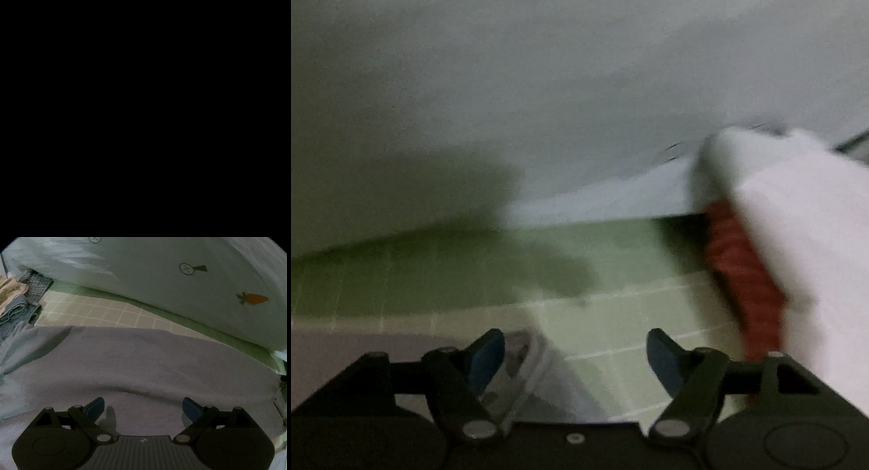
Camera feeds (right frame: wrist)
**Question:** the garment at (x=536, y=371) or point (x=542, y=54) nearer to camera
**Answer:** point (x=542, y=54)

**Question:** Which lies at a shorter distance from the camera: the white cloth at (x=837, y=265) or point (x=737, y=142)?
**Answer:** the white cloth at (x=837, y=265)

**Question:** Which is the more distant of point (x=584, y=28) and point (x=332, y=200)?
**Answer:** point (x=332, y=200)

**Question:** Checking: how far is point (x=729, y=97) from my camera right now? Use cm.
**Answer:** 20.9 cm

**Question:** Distance from the white cloth at (x=837, y=265) to point (x=584, y=28)? Use cm.
**Answer:** 23.2 cm

